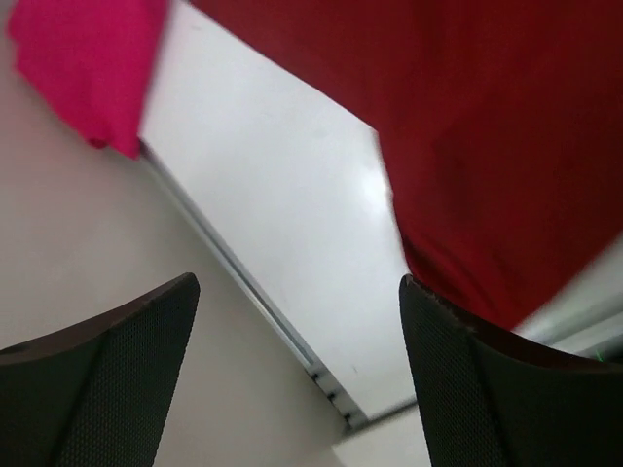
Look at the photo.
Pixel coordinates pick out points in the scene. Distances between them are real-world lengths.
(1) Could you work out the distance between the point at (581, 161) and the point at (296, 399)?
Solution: It's about 14.4in.
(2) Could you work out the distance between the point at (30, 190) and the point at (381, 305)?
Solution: It's about 15.7in.
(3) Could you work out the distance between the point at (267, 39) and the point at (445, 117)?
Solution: It's about 6.6in.
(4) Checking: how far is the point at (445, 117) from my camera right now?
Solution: About 10.9in from the camera.
